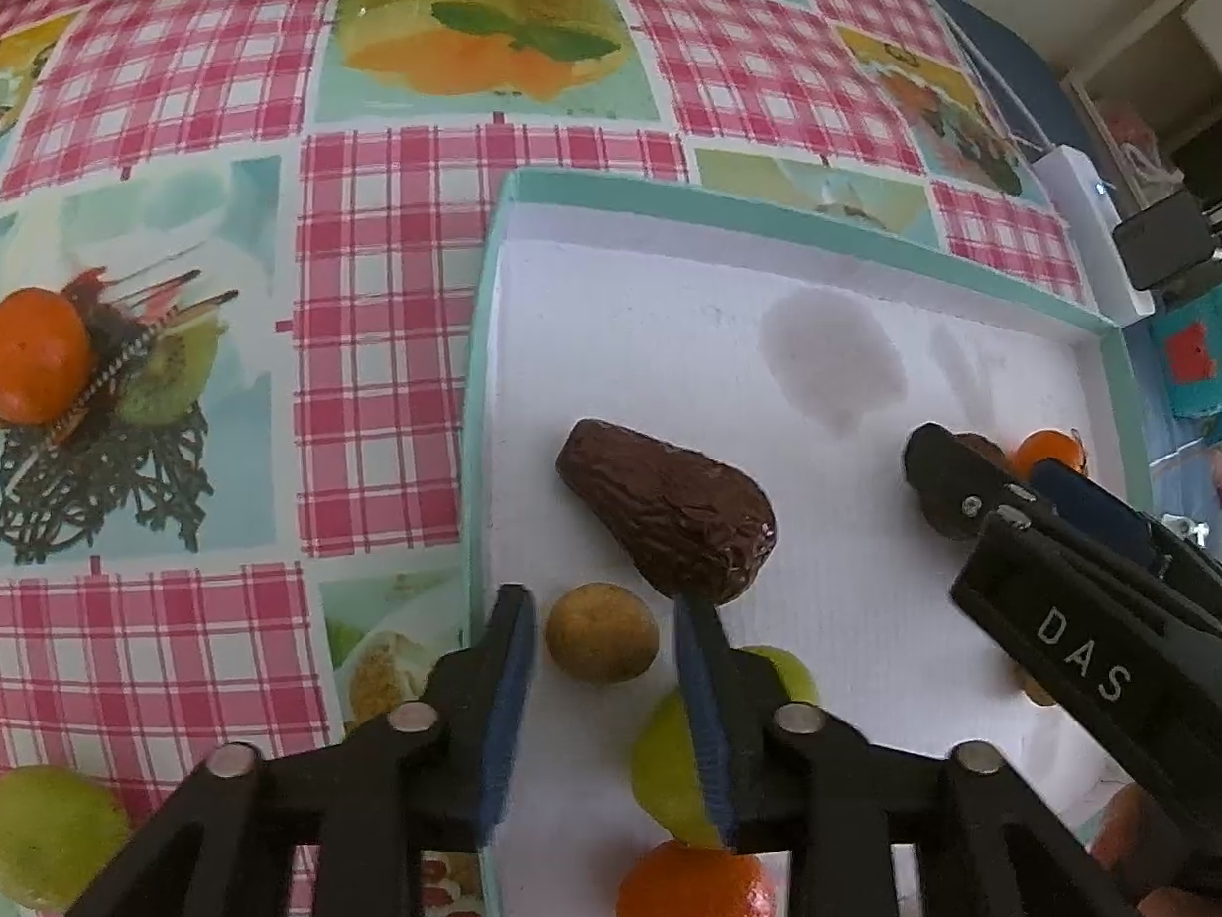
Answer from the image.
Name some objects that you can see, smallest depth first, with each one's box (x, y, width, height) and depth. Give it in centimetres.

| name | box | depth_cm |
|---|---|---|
| green fruit | [631, 646, 188, 202] | 11.2 |
| small brown round fruit | [544, 583, 116, 101] | 12.8 |
| dark brown wrinkled eggplant | [556, 418, 220, 188] | 12.8 |
| green fruit | [116, 320, 108, 107] | 13.3 |
| small brown round fruit | [918, 494, 61, 48] | 16.5 |
| white power strip | [1033, 146, 122, 181] | 25.7 |

